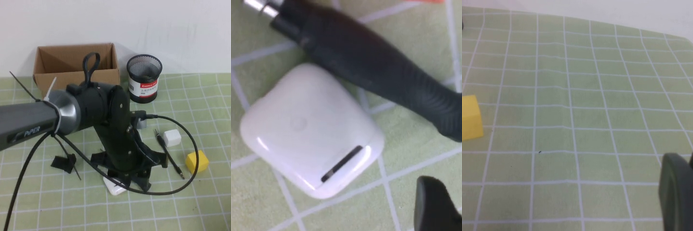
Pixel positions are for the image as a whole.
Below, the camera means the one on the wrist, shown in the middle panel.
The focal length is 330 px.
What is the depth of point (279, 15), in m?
0.123
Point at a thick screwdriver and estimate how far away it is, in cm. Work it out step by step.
Position in the image: (378, 67)
Opposite edges: (350, 81), (380, 36)
Apparent size = sqrt((380 - 350)**2 + (81 - 36)**2) = 54 px
Actual size ~ 2.2 cm
Distance from the camera = focal length * actual size / apparent size = 330 * 2.2 / 54 = 13.4 cm
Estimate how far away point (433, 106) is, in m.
0.146
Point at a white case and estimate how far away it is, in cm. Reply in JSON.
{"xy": [312, 128], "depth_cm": 13.0}
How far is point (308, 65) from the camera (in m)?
0.131
